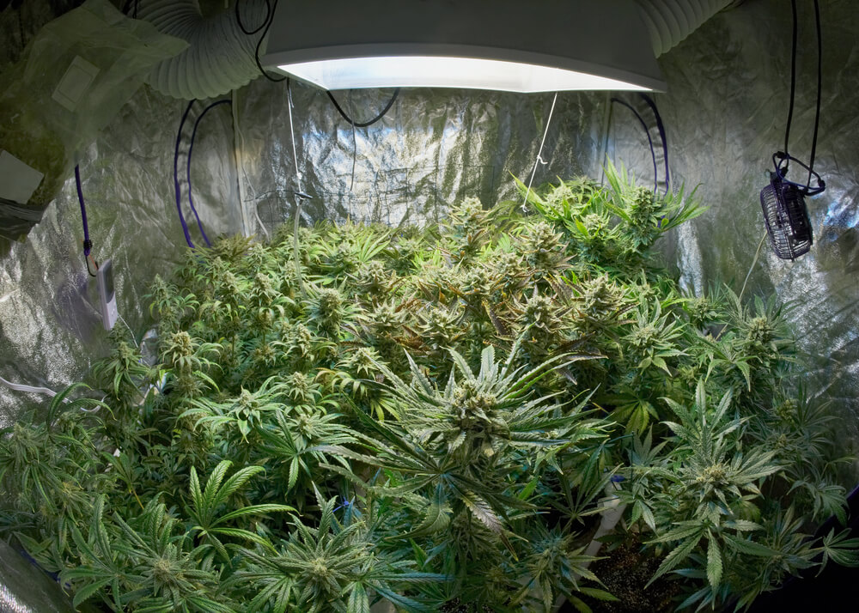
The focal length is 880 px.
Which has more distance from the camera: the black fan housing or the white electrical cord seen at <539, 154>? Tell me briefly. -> Probably the white electrical cord.
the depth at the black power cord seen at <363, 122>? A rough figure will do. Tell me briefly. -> I'd estimate 203 cm.
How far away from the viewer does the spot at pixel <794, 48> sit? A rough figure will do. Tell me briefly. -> 155 cm, roughly.
